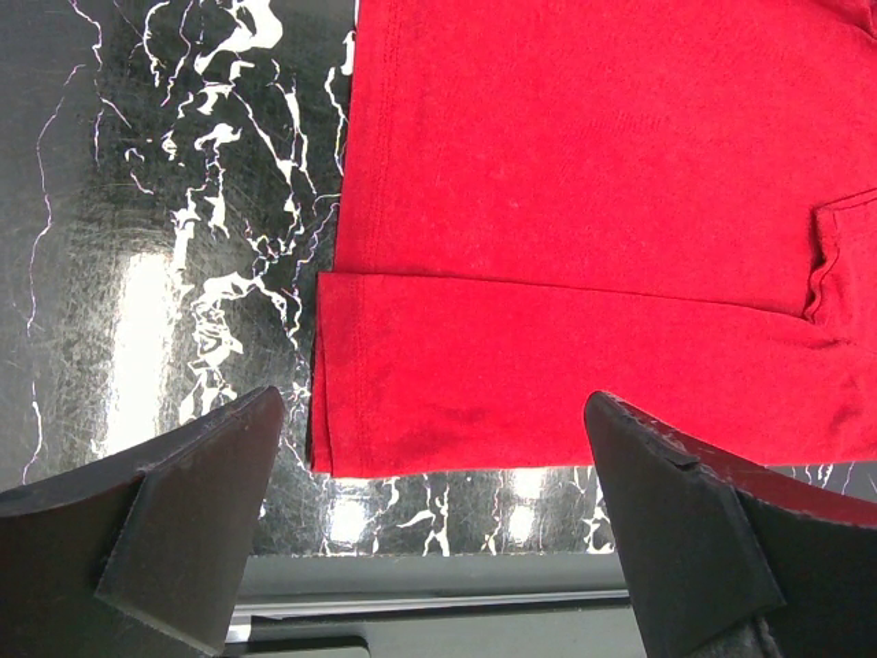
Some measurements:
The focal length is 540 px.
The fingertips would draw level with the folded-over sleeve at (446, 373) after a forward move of 109 mm.
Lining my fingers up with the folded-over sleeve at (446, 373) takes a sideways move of 4 mm right.
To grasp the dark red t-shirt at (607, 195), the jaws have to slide right.
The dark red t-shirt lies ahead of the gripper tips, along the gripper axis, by 211 mm.
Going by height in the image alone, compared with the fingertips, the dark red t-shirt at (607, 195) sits higher.
